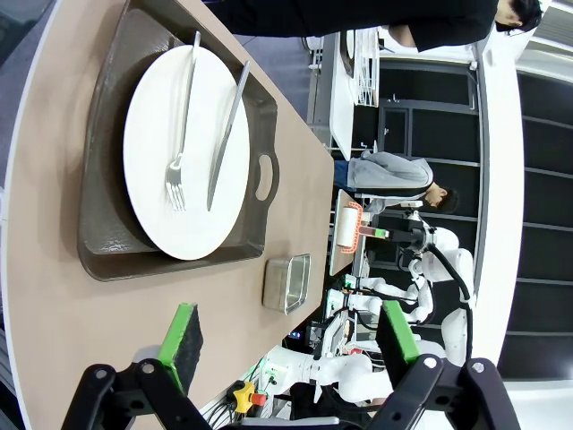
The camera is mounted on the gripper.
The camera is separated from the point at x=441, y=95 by four hundred fifteen centimetres.
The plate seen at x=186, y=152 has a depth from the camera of thirty-seven centimetres.
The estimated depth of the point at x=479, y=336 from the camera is three hundred fifty-six centimetres.
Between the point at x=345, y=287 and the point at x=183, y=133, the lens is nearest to the point at x=183, y=133.
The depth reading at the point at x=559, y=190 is three hundred twenty-five centimetres.
